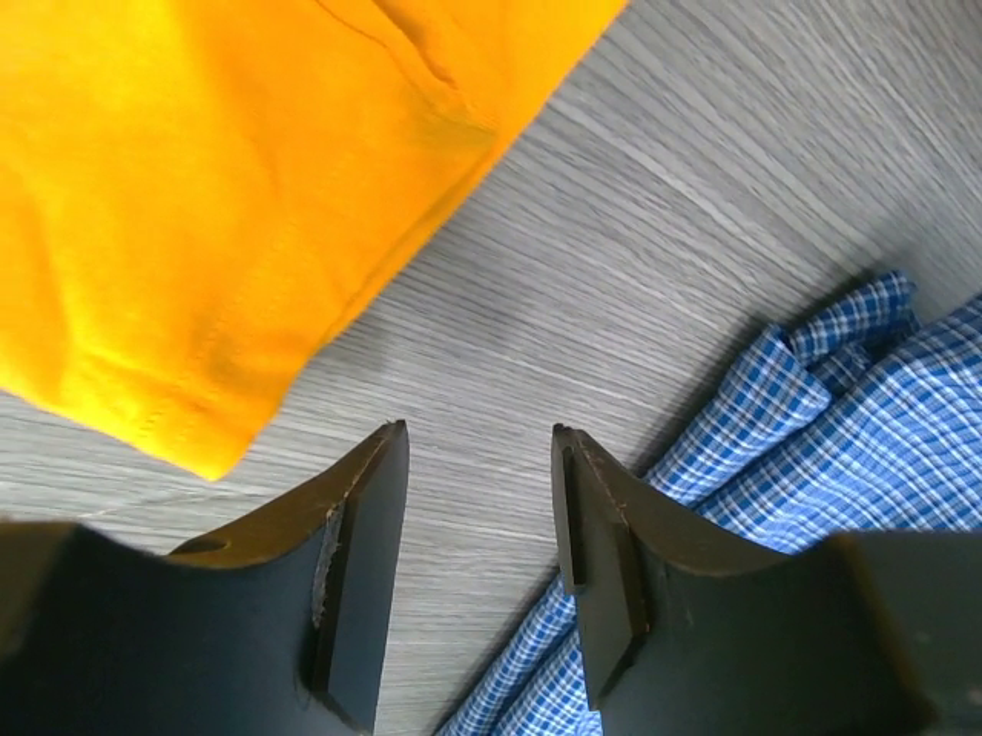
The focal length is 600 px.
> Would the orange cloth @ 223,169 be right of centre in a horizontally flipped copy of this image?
yes
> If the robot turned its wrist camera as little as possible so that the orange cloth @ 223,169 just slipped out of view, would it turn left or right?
right
